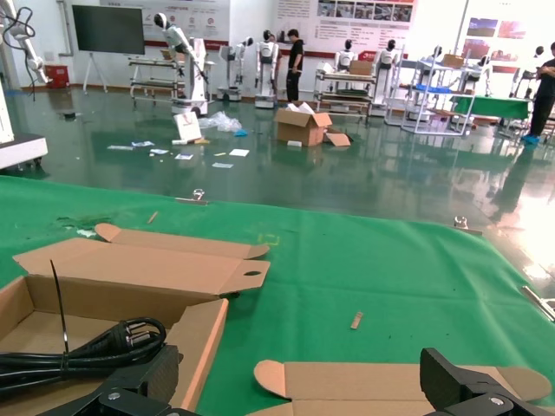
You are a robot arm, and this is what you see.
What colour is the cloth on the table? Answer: Bright green
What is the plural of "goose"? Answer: The plural of "goose" is "geese".
For this image, is the surface at column 409, row 131 less than 2.5 m away from the camera? Answer: No.
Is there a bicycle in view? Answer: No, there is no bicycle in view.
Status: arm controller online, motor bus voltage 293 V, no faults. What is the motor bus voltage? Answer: The motor bus voltage is 293 V.
is the camera less than 0.2 m away from the plain lid seen at column 390, row 381 Answer: No.
Let me know how far beyond the surface at column 251, row 178 the surface at column 94, row 121 sits along the viewing direction. Give it in m. Just the number. Answer: 1.22
How far does the surface at column 379, row 357 lie from the point of view of this shot? Give it in m. Just the number. Answer: 0.39
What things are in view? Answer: There are open cardboard boxes, a black cable, a green cloth, white robots, people in dark clothes, a screen on a stand and litter on the floor.
